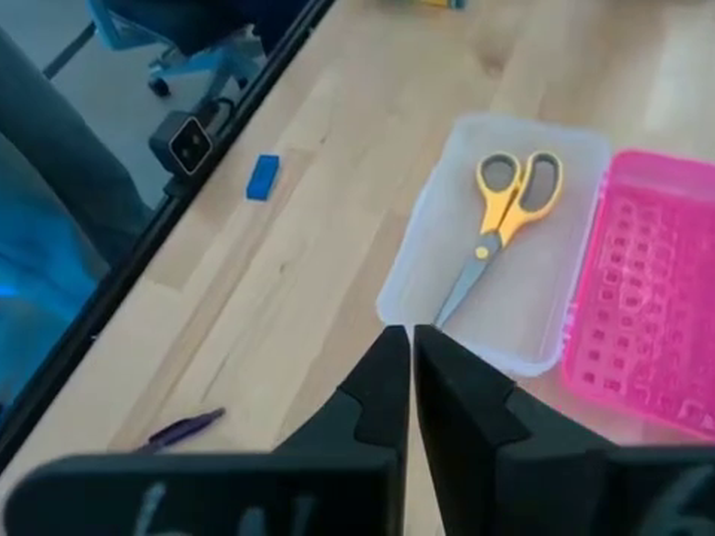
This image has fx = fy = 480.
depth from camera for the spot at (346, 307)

39.8 cm

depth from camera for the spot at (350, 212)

44.3 cm

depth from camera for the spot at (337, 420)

6.4 cm

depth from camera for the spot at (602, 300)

36.4 cm

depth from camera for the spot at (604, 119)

45.1 cm

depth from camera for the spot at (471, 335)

36.7 cm

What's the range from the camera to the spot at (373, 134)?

48.3 cm

